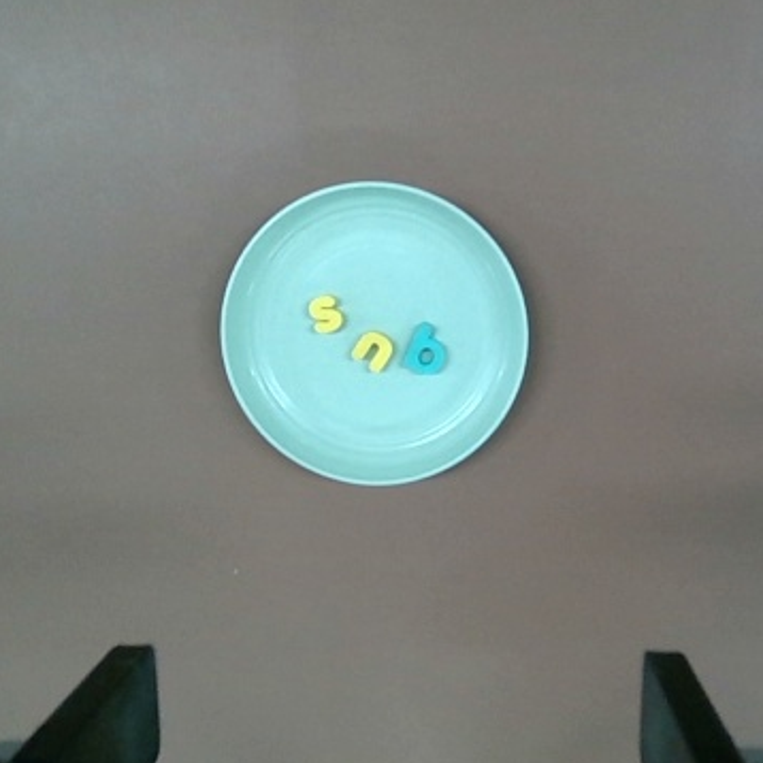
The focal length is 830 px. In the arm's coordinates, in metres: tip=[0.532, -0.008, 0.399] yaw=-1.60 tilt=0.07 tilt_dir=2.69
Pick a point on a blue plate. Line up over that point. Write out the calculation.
Blue plate: pixel (406, 261)
Where the gripper would land: (455, 354)
Gap right in the image: about -0.032 m
Gap up in the image: about 0.063 m
Image right, in the arm's axes = (cos(yaw), sin(yaw)) = (cos(-1.60), sin(-1.60)) = (-0.029, -1.000)
Image up, in the arm's axes = (-sin(yaw), cos(yaw)) = (1.000, -0.029)
Move = gap right * image right + gap up * image up = -0.032 * (-0.029, -1.000) + 0.063 * (1.000, -0.029) = (0.064, 0.030) m
Goal = tip + move = (0.532, -0.008) + (0.064, 0.030) = (0.596, 0.022) m
Distance to move = sqrt(0.064^2 + 0.030^2) = 0.071 m
Lined up already (within 0.02 m)? 0.071 >= 0.02, so no
